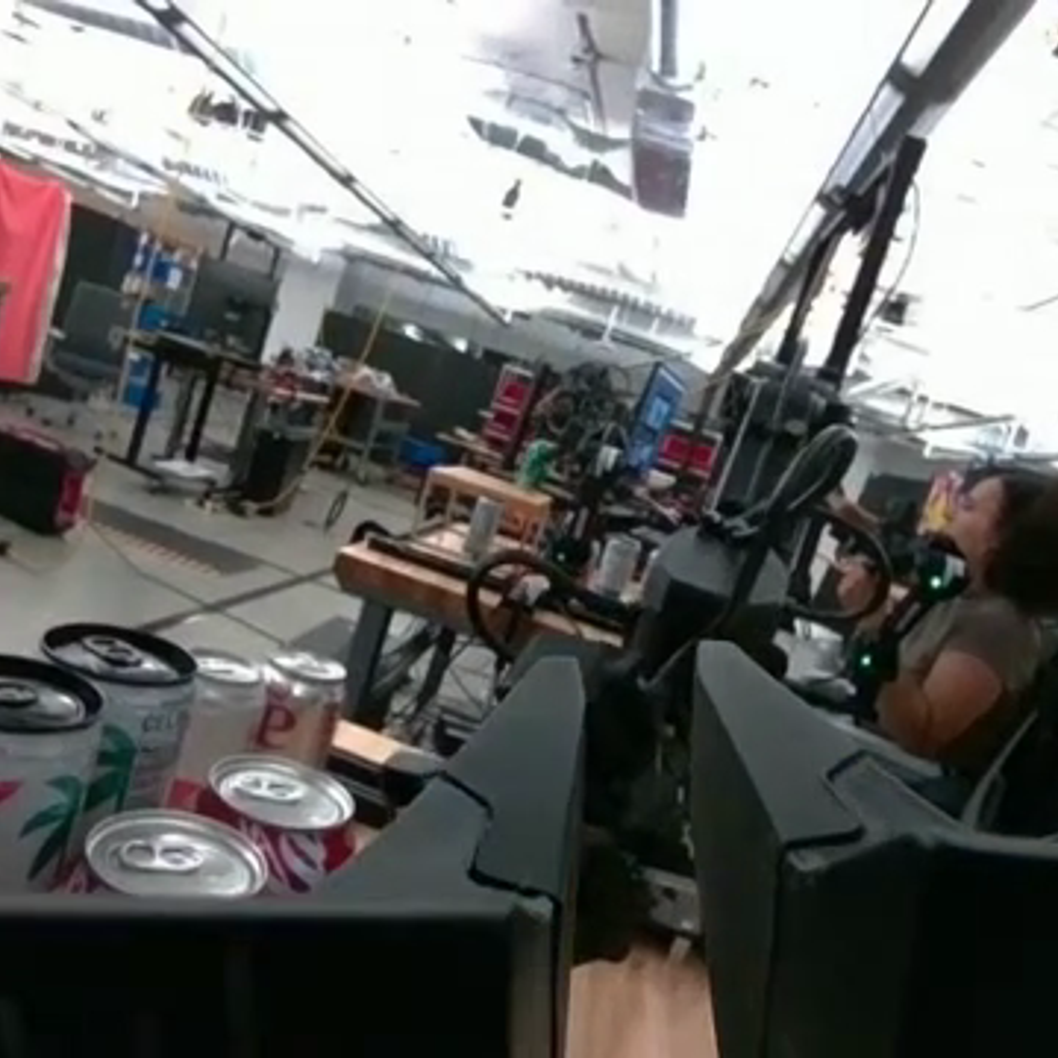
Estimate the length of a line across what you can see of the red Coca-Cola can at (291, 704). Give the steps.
Real span: about 5.1 cm
Edge pixels: (264, 697), (335, 717)
Apparent span = sqrt((335 - 264)^2 + (717 - 697)^2) = 74 px
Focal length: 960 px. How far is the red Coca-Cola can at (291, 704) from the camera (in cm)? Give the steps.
Distance from the camera = focal length * real span / apparent span = 960 * 5.1 / 74 = 66.2 cm
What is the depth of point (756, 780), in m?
0.08
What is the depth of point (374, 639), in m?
1.89
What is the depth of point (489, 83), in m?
5.07
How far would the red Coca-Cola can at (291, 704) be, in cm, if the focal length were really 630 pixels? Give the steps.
Distance from the camera = focal length * real span / apparent span = 630 * 5.1 / 74 = 43.4 cm
